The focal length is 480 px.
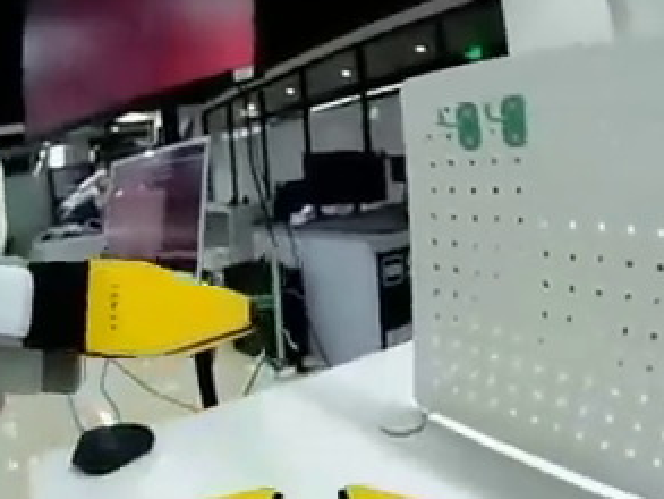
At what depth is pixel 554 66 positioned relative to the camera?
1.096 ft

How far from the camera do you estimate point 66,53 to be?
2.404 feet

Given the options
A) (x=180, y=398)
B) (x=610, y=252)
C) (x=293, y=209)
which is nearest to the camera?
(x=610, y=252)

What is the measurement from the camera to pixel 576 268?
0.350m

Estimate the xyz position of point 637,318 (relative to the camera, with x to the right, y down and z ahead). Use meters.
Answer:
(0.233, 0.050, 0.307)

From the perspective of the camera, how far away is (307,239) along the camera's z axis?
8.909ft

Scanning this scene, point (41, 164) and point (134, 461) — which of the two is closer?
point (134, 461)

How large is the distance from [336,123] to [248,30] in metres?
4.345

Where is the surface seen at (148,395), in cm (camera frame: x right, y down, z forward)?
(-96.7, 77.2, 231.8)

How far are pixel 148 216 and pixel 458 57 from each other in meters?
3.489

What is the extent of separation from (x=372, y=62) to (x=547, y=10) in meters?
2.315

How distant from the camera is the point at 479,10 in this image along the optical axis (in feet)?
11.070

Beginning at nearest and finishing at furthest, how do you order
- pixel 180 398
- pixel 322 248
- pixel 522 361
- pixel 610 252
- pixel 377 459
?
pixel 610 252 → pixel 522 361 → pixel 377 459 → pixel 180 398 → pixel 322 248

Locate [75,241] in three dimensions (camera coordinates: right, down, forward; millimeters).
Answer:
(-2148, -80, 3622)

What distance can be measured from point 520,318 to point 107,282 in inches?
14.47

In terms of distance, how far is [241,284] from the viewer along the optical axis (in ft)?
8.863

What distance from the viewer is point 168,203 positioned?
0.803 meters

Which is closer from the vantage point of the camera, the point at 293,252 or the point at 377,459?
the point at 377,459

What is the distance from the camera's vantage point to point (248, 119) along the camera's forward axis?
534.8cm

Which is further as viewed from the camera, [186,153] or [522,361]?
[186,153]

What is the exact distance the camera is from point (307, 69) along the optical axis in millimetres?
5021

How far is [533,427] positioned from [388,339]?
2076 millimetres

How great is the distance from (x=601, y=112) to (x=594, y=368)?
20.3 cm
